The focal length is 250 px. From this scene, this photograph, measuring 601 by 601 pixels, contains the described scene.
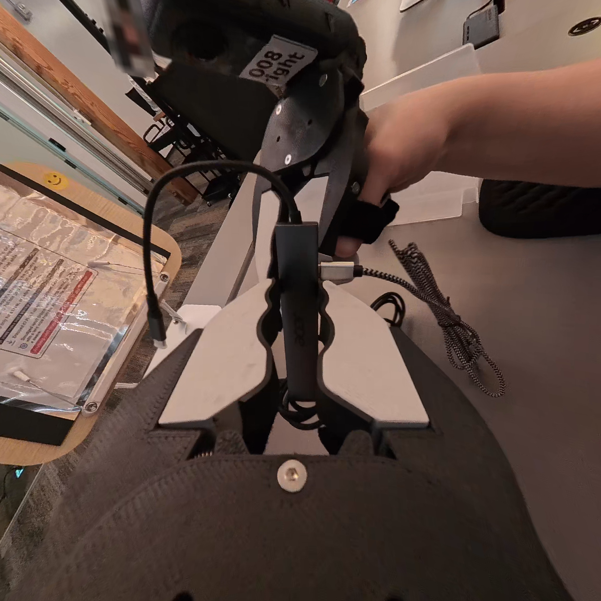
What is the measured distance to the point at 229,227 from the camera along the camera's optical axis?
0.655 meters

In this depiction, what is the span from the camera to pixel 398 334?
0.298 ft

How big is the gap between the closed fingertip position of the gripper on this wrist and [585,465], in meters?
0.255

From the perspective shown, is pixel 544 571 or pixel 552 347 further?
pixel 552 347

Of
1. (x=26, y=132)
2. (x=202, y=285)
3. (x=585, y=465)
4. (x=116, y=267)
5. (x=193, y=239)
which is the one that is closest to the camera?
(x=585, y=465)

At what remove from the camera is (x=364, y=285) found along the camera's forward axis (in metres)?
0.363

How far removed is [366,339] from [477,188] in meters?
0.362

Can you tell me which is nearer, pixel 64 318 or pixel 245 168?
pixel 245 168

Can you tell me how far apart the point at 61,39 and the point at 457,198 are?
5695mm

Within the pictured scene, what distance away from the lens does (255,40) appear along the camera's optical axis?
0.117m

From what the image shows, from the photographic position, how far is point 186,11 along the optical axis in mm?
96

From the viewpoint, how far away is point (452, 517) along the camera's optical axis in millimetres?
44

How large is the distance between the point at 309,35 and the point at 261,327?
14.4cm

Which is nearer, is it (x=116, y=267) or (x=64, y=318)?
(x=64, y=318)

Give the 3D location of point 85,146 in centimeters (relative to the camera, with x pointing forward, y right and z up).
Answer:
(358.1, -305.6, 219.4)

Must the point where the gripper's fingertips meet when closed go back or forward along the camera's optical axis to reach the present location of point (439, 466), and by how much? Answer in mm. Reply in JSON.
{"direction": "back", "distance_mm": 89}

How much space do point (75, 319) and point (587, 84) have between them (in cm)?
53.0

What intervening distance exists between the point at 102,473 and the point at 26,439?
0.384 metres

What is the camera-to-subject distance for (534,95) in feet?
0.539

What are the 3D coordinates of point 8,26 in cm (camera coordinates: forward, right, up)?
(176.4, -204.5, 191.8)

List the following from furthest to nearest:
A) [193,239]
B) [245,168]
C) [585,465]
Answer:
1. [193,239]
2. [585,465]
3. [245,168]

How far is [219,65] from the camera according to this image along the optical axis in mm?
130

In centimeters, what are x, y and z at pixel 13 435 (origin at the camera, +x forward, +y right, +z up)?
(28.7, -32.7, -15.4)

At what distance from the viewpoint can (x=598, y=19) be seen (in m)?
0.366

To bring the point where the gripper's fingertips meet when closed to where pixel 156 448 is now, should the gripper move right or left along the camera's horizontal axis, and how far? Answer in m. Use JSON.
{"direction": "left", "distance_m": 0.033}

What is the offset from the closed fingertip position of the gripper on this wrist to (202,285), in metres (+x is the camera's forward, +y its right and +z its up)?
(0.443, -0.227, 0.026)

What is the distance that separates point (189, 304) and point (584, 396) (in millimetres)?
618
